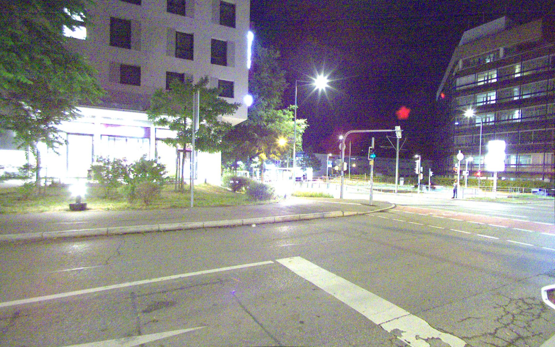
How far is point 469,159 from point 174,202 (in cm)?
6161

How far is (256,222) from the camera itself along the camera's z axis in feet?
26.4

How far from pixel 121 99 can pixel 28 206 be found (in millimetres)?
12706

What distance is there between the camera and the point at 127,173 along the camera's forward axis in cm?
1155

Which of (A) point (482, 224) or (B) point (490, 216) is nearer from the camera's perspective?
(A) point (482, 224)

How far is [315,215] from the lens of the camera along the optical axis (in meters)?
9.72

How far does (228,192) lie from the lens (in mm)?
14345

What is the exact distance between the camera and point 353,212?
11.0 metres

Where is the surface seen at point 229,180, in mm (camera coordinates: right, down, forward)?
(-3080, 250, 17325)

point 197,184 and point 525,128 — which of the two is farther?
point 525,128

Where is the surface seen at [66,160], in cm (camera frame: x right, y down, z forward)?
(-1318, -88, 1760)

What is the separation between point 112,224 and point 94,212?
5.33 ft

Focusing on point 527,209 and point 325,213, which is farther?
point 527,209

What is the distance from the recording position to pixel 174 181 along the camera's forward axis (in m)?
14.9

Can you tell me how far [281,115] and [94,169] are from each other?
73.6 feet

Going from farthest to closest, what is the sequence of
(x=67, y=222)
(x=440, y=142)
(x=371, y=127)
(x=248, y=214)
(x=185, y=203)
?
(x=440, y=142) > (x=371, y=127) > (x=185, y=203) > (x=248, y=214) > (x=67, y=222)

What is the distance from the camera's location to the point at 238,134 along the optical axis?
110 feet

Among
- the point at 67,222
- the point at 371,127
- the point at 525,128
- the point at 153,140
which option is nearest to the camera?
the point at 67,222

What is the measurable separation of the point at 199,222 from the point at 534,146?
59.6 metres

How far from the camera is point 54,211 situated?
7.29 meters

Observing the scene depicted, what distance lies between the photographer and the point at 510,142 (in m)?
50.6

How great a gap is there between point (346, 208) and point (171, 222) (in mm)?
6531

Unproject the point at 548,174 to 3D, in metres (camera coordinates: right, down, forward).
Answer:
(44.43, -0.11, 47.01)
